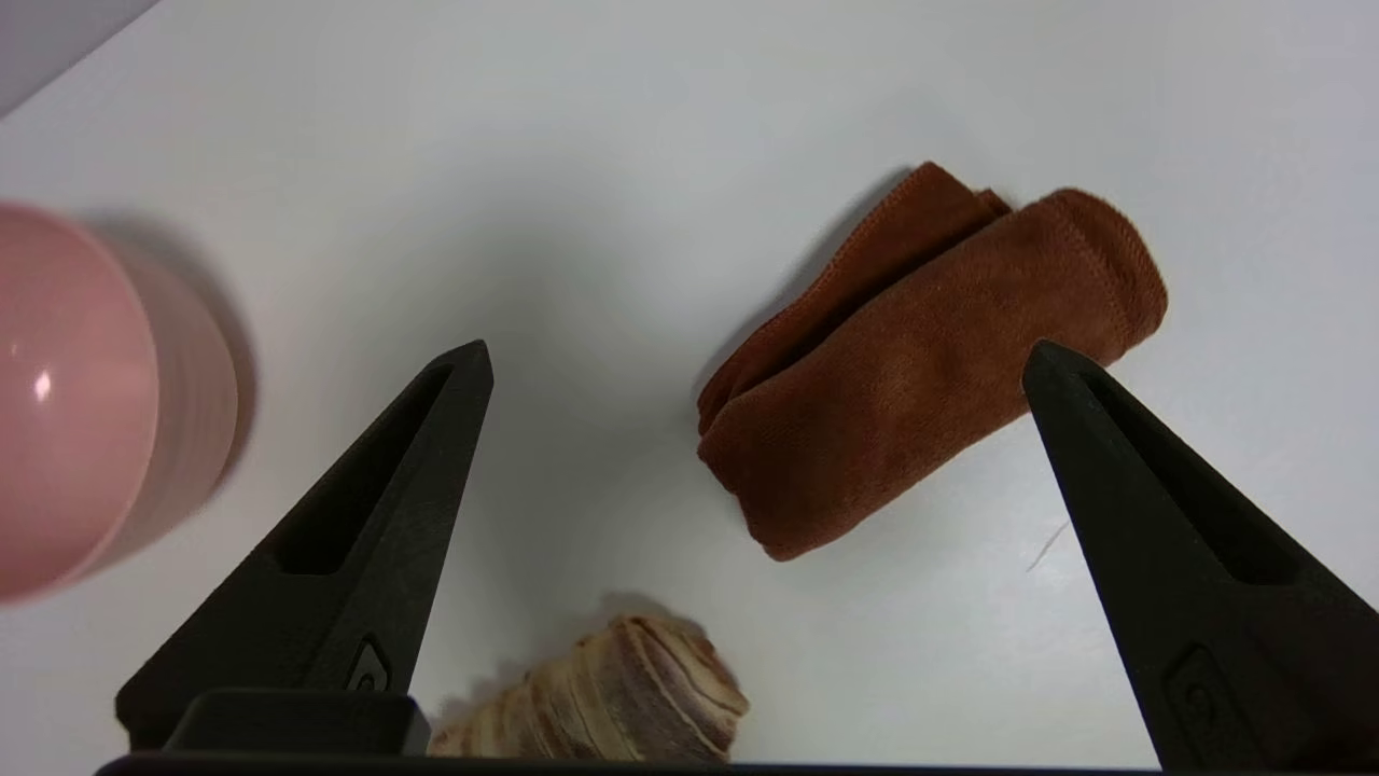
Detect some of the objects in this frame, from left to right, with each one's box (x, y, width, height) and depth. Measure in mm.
1. pink cup: [0, 203, 237, 399], 327 mm
2. striped seashell: [429, 615, 320, 148], 249 mm
3. brown folded cloth: [699, 164, 468, 396], 224 mm

